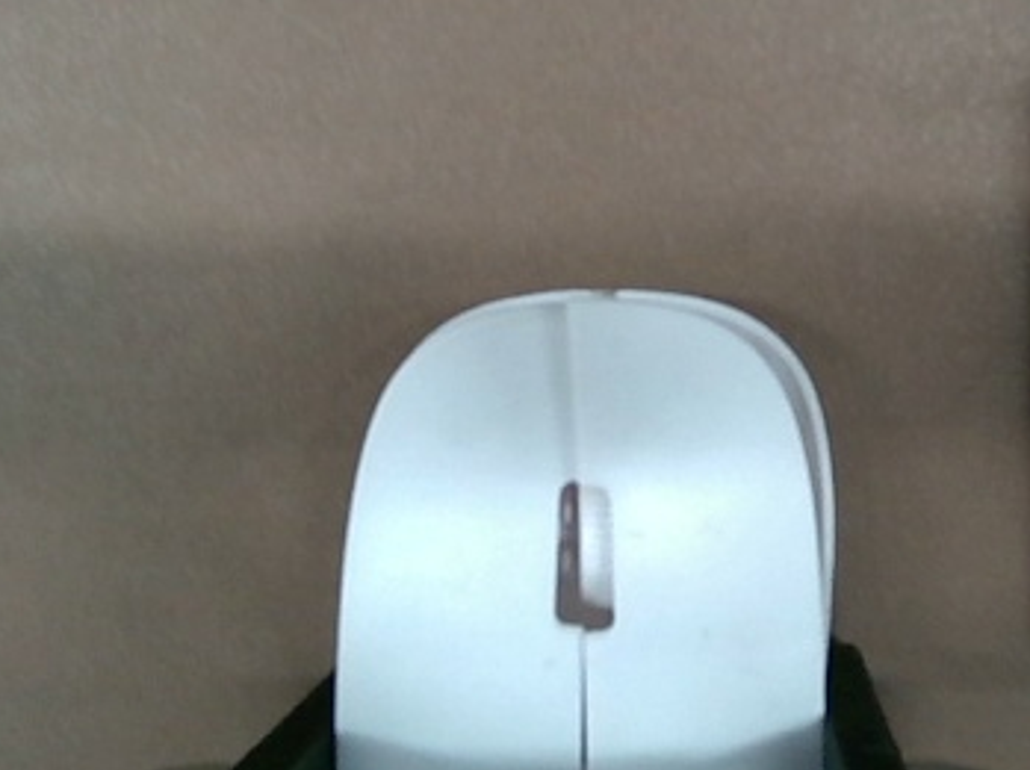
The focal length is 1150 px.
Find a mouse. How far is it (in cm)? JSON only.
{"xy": [585, 570], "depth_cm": 13.2}
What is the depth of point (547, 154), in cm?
14.2
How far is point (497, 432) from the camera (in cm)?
13.3
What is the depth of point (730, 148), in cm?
14.3
